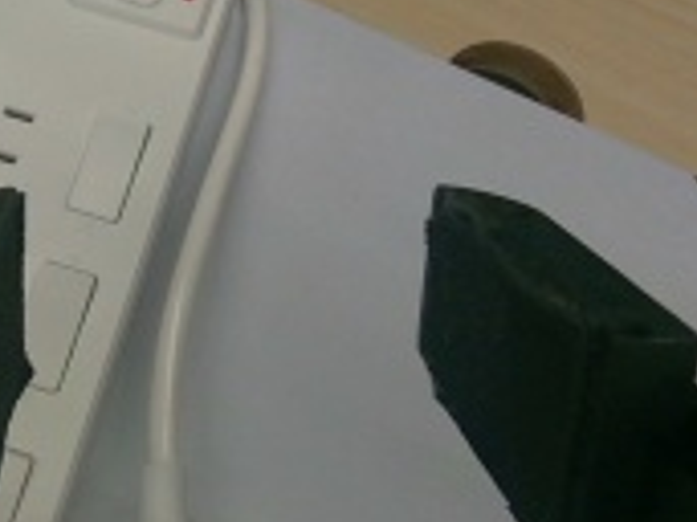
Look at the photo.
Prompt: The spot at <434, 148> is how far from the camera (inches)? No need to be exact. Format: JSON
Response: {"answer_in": 11}

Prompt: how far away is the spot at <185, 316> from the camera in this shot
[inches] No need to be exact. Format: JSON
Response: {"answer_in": 8}

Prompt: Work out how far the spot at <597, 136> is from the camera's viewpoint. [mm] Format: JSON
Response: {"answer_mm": 288}

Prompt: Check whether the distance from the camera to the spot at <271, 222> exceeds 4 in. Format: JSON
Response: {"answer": true}

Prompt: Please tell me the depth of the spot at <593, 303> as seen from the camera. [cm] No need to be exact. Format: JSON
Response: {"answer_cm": 8}

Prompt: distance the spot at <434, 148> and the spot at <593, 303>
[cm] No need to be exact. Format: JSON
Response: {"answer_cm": 19}

